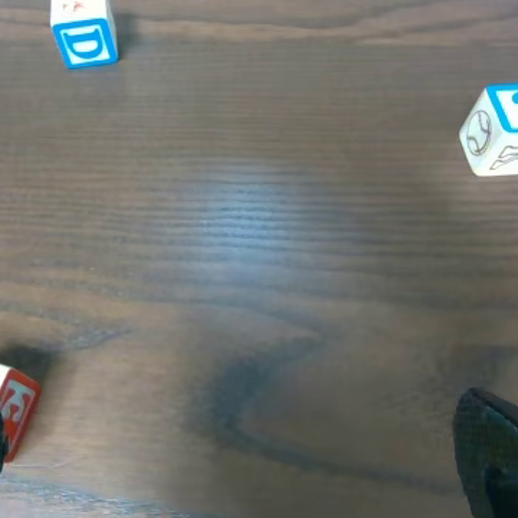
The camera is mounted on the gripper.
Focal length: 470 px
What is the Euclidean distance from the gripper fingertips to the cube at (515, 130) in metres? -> 0.187 metres
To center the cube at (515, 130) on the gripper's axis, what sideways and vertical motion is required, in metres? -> right: 0.126 metres, then up: 0.038 metres
